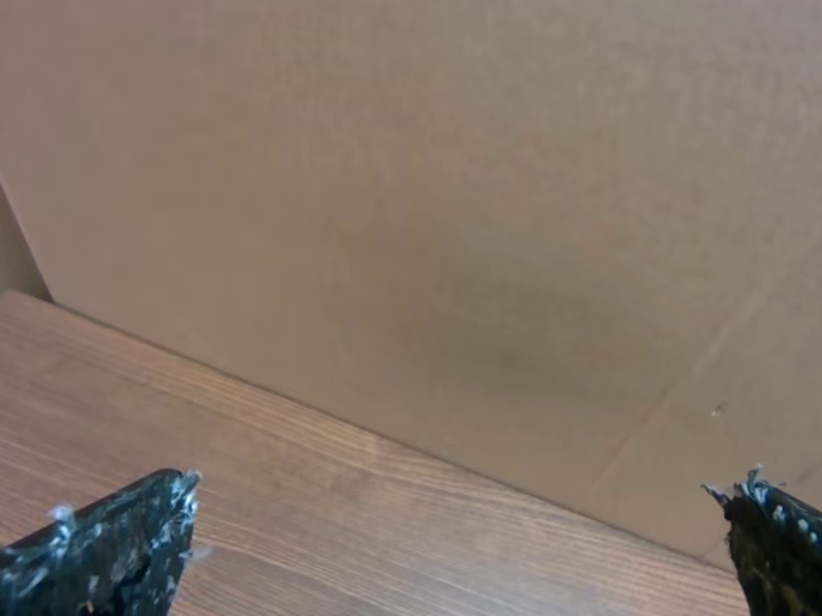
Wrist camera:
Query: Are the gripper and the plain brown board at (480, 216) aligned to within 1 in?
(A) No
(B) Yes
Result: (A)
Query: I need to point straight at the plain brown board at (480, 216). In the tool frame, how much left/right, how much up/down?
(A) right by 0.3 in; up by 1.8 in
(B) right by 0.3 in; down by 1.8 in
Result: (B)
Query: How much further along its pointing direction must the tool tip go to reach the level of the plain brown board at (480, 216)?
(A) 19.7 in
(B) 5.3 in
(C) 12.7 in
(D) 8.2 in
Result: (C)
